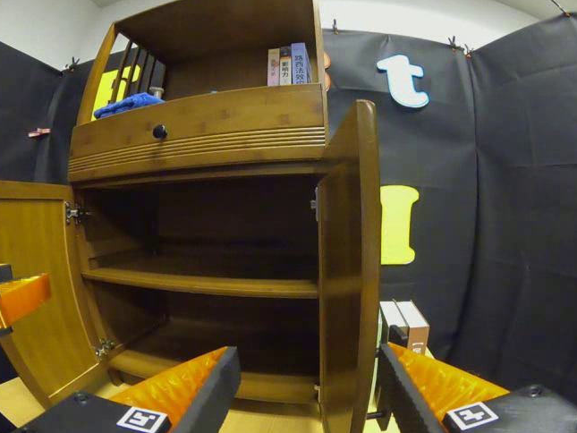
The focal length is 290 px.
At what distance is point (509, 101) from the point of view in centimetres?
79.9

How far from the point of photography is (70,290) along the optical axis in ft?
1.616

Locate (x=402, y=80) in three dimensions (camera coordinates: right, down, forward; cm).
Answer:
(45.9, -64.3, 98.9)

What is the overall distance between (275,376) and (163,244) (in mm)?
602

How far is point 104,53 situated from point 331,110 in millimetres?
822

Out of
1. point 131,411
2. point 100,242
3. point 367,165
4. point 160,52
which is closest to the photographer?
point 131,411

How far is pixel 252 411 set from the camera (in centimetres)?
53.0

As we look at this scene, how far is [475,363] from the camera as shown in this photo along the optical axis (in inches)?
34.42

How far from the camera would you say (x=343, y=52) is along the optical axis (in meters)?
1.017

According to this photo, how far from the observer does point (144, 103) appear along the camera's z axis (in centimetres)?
52.8

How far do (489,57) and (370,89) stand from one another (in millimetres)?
637

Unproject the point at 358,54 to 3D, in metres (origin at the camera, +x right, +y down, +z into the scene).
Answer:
(0.286, -0.790, 1.014)

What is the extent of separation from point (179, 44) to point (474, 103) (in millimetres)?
1237

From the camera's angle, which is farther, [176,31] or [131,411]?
[176,31]

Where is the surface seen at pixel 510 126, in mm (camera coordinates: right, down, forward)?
(850, -403, 811)

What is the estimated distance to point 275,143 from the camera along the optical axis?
0.452 meters

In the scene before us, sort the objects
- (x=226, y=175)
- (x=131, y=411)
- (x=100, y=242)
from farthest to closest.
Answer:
(x=100, y=242) → (x=226, y=175) → (x=131, y=411)

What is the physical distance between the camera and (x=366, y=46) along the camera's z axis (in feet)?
3.328

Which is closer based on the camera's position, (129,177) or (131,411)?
(131,411)

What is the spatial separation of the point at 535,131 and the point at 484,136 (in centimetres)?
27.5

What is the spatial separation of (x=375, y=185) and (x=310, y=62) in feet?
2.344

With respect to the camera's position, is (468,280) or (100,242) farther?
(468,280)

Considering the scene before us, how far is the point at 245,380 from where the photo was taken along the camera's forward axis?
1.813 ft
